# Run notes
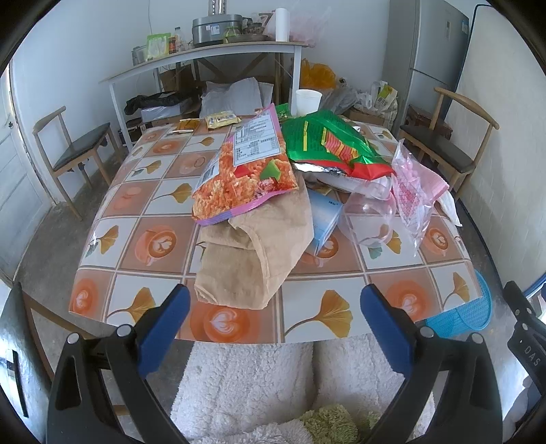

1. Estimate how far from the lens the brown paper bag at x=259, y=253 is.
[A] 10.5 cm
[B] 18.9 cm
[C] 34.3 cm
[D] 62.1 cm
B
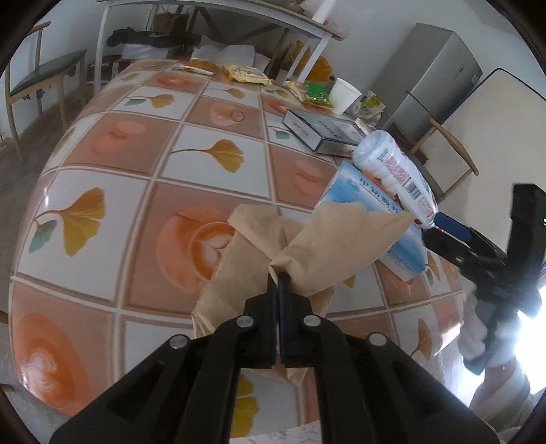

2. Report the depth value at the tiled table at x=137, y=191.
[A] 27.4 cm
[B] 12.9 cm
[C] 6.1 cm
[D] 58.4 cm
B
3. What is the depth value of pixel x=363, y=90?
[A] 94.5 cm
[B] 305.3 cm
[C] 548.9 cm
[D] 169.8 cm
D
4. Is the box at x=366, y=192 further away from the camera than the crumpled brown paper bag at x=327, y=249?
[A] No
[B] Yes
B
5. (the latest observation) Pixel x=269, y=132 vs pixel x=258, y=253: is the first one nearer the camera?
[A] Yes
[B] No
B
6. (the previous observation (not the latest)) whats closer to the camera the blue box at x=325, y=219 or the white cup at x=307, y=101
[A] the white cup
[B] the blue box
B
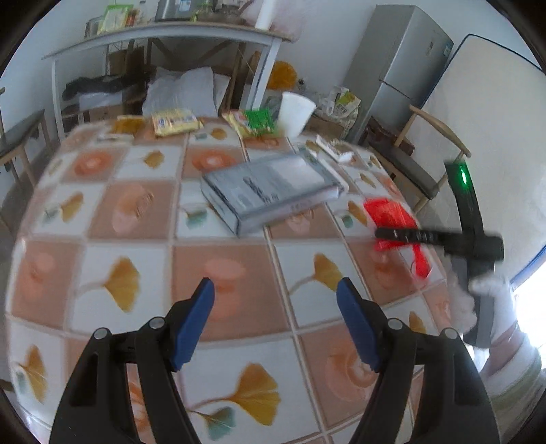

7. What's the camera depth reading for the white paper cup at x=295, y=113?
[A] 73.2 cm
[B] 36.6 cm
B
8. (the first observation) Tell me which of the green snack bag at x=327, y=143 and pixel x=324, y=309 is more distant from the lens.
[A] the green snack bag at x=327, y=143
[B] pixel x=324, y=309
A
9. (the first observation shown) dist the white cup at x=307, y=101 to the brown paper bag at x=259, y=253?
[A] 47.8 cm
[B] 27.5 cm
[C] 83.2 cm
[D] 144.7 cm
A
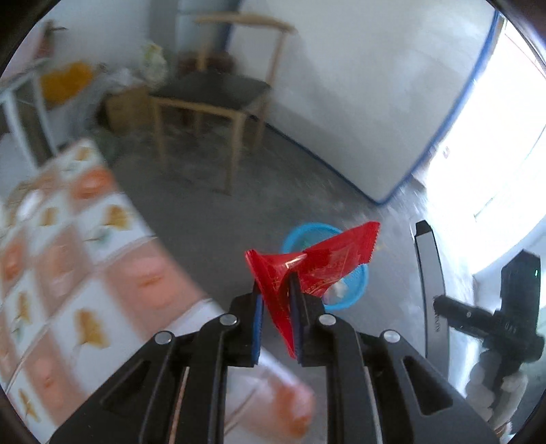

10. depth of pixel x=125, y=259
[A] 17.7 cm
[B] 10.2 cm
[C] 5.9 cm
A
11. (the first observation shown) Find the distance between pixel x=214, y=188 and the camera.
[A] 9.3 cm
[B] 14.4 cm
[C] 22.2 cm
C
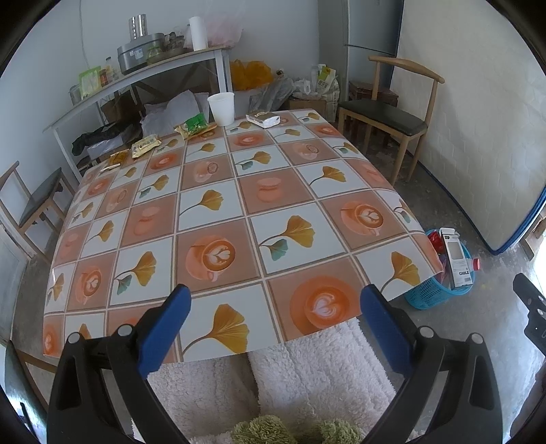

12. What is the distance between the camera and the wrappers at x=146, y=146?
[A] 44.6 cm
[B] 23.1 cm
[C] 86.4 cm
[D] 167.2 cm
A
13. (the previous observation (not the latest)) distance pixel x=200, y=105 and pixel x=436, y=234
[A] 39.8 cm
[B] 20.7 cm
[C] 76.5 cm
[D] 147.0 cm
D
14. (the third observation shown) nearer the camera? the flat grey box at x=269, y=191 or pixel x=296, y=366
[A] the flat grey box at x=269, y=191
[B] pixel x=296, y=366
B
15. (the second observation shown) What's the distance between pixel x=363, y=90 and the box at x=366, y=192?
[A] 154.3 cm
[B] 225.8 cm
B
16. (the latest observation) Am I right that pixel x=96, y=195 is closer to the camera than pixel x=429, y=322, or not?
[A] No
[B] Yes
B
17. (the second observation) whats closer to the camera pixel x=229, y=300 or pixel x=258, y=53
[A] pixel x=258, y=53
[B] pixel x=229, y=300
B
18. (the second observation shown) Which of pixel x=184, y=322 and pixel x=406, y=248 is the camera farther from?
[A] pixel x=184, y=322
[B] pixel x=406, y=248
B
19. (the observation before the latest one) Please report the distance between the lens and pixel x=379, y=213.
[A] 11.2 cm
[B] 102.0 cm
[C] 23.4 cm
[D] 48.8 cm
B
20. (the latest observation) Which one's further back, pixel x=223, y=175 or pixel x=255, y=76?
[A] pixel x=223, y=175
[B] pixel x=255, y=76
B
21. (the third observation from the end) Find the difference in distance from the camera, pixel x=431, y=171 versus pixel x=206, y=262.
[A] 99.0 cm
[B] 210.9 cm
A
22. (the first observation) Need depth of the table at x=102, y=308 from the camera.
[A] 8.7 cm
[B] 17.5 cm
B
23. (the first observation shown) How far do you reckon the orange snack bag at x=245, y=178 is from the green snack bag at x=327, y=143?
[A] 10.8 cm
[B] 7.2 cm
A
